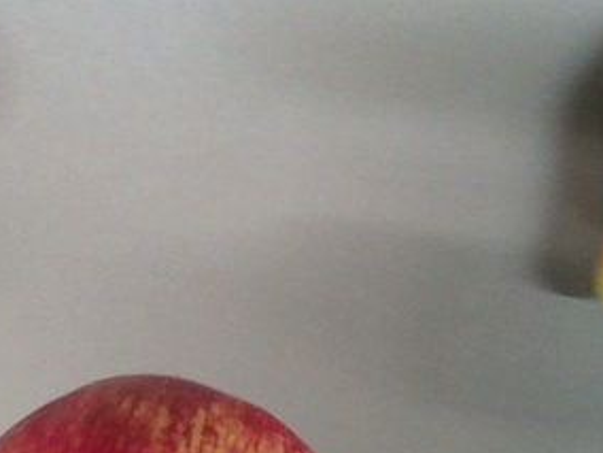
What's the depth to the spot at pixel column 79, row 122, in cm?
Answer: Estimated at 33.4 centimeters.
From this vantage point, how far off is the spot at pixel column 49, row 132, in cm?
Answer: Roughly 33.5 centimeters from the viewpoint.
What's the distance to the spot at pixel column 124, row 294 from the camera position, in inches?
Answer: I'd say 14.0 inches.
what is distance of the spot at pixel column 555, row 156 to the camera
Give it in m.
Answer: 0.342 meters or so.
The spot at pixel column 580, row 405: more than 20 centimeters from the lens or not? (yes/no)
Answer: yes
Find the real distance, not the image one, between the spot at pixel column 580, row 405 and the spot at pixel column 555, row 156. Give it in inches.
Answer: Looks like 4.4 inches.
